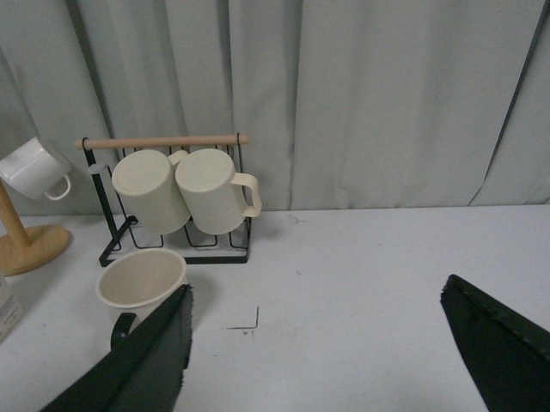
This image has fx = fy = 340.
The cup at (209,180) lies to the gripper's left.
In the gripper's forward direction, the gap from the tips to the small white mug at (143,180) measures 30.3 cm.
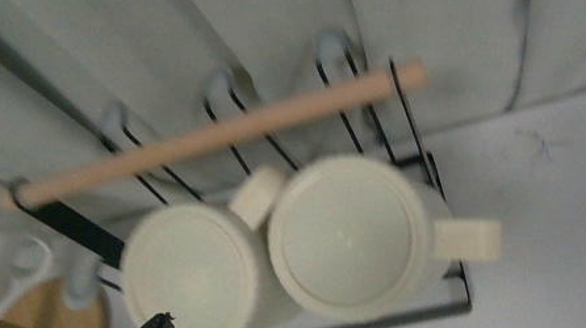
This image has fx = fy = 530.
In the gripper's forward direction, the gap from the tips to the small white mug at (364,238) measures 10.9 cm.
